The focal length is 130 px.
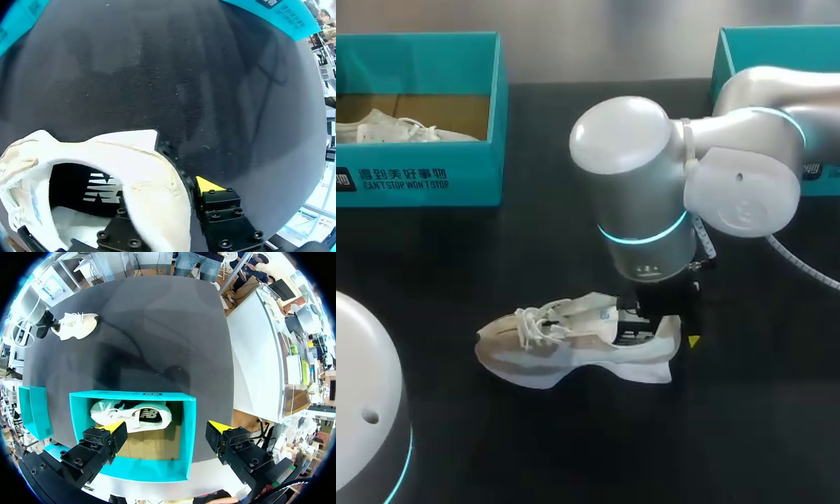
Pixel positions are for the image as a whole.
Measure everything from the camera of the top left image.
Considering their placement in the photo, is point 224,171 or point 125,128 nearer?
point 125,128

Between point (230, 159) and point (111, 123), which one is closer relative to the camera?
point (111, 123)

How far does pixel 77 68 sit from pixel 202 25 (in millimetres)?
192

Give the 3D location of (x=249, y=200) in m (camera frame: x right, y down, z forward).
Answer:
(0.141, 0.133, 0.177)

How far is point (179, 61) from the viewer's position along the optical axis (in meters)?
0.156

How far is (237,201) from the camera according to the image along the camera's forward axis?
2.85 inches

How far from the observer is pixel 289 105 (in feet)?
0.657

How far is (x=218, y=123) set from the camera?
0.165m

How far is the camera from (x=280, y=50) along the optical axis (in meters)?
0.201

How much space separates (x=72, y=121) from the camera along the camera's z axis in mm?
133

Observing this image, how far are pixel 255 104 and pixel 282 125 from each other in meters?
0.098

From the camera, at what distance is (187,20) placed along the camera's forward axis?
0.158 m

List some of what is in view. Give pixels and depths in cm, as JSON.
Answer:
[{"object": "shoe", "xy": [96, 155], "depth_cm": 7.1}]

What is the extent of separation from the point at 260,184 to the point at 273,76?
21.3 centimetres

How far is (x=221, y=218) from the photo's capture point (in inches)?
2.44

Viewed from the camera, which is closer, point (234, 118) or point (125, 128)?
point (125, 128)

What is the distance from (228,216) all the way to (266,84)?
0.227 meters

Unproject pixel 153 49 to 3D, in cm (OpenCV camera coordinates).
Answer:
(-2.1, -9.8, 15.0)
